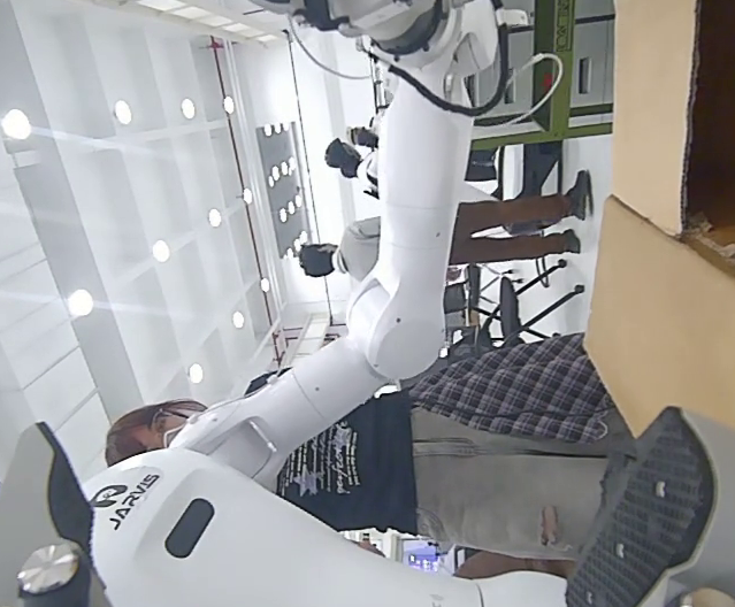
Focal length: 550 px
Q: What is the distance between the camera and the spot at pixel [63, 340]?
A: 4906 millimetres.
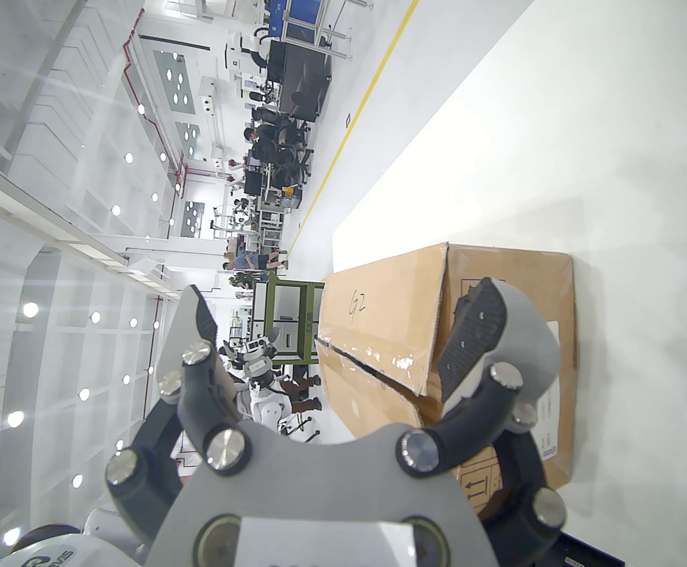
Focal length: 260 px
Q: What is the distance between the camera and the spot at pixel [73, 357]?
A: 4203 millimetres.
